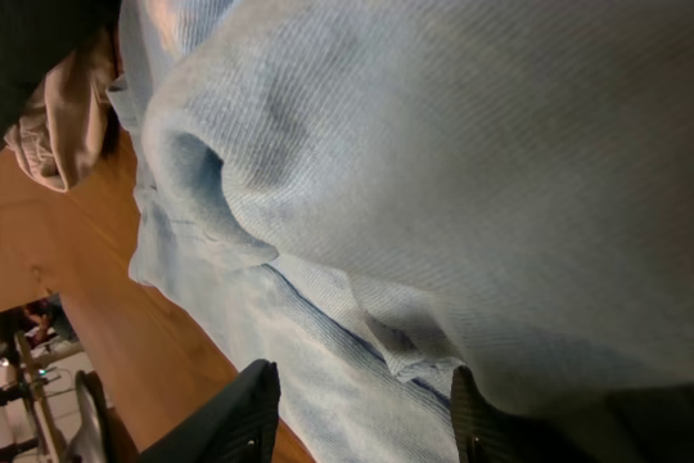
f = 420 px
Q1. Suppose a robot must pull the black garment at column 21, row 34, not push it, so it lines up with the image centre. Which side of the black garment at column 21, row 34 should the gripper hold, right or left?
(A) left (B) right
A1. (B) right

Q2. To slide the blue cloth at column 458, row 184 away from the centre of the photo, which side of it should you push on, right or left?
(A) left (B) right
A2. (A) left

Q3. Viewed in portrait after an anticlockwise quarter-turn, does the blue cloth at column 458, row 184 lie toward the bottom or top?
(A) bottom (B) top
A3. (B) top

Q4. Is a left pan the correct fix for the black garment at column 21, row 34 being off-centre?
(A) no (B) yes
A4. (B) yes

